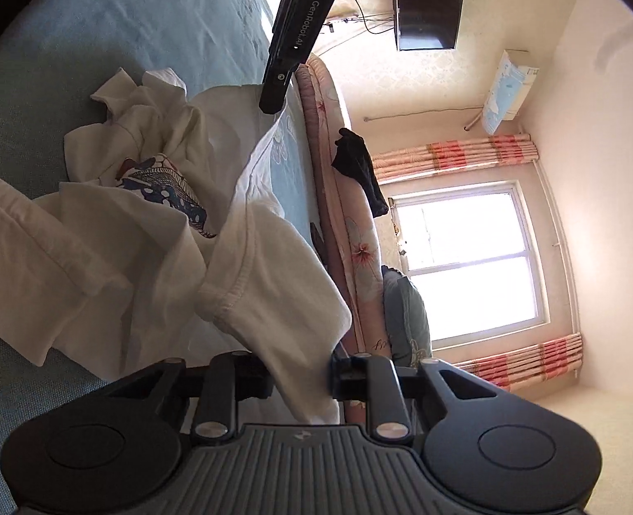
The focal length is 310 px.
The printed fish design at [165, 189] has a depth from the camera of 142 millimeters.
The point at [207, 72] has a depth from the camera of 356 millimeters.
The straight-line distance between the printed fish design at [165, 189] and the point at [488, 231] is 3046 millimeters.
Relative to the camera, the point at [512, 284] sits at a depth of 2479 millimeters.
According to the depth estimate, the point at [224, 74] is 416 millimeters from the camera.
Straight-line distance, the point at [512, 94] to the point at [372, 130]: 1402 millimeters.
